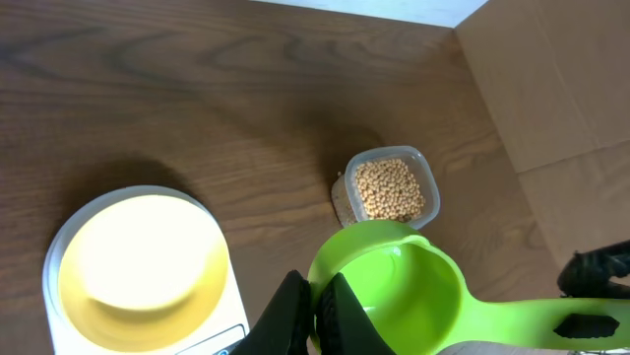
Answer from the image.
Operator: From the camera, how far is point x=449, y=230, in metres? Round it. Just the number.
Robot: 0.59
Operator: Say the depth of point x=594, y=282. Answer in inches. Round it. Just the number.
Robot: 5
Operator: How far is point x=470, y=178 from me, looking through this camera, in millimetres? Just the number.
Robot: 675
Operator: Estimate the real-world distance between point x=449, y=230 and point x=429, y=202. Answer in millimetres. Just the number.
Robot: 146
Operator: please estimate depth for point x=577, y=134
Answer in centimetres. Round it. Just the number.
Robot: 69
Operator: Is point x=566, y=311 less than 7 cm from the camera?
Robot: No.
